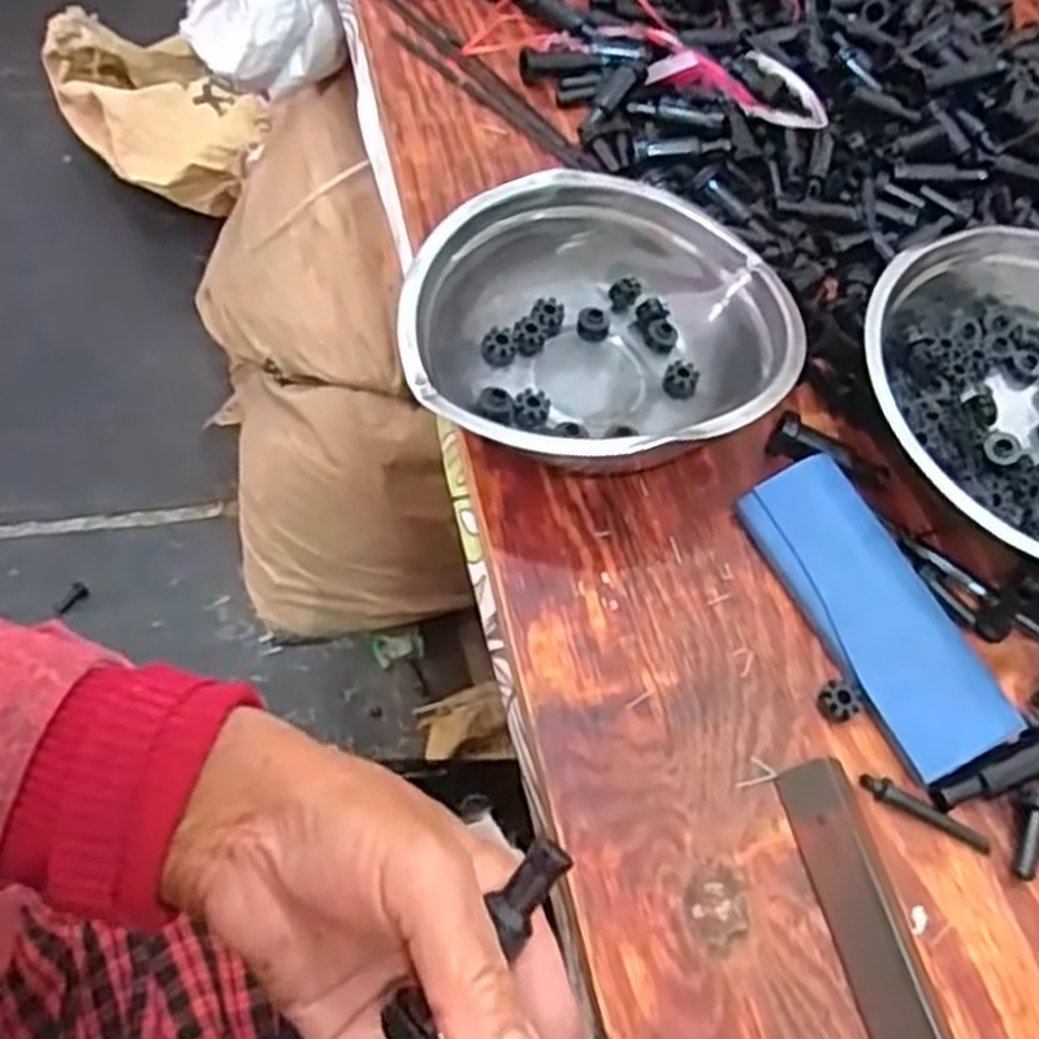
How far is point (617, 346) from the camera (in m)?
0.509
